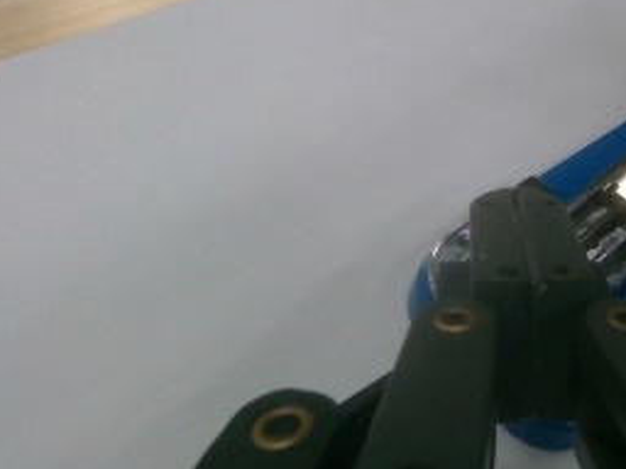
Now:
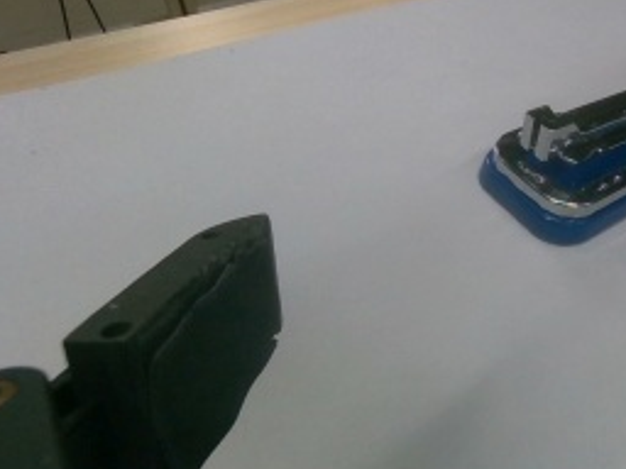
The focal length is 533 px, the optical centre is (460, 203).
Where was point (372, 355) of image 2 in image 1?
out of view
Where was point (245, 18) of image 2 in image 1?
[57, 4]
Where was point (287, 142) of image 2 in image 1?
[82, 272]
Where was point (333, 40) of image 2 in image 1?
[175, 48]
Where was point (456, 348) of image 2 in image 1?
out of view
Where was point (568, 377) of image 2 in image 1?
out of view
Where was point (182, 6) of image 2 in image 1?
out of view
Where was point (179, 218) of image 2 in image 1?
out of view
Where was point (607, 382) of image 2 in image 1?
out of view
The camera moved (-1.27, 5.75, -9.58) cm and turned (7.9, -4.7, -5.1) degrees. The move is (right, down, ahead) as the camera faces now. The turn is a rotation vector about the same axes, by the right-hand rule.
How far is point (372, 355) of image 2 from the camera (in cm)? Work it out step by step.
Match in image 1: out of view, so can't triangulate
Depth by eye ≈ 16.6 cm
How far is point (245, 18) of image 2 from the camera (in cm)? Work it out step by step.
Match in image 1: (57, 4)
Lens distortion: small
Without the rotation = (57, 4) rotated by (-7.9, 4.7, 5.1) degrees = (151, 63)
Shift in x = 151 - 245 = -94 px
Pixels from centre = 151 - 460 = -309 px
Depth = (focal length * move right - pixels from centre * move ahead) / shift = (533 * (-1.27) - (-309) * (-9.58)) / (-94) = (-676.91 - 2960.22) / (-94) = -3637.13 / (-94) = 38.7 cm
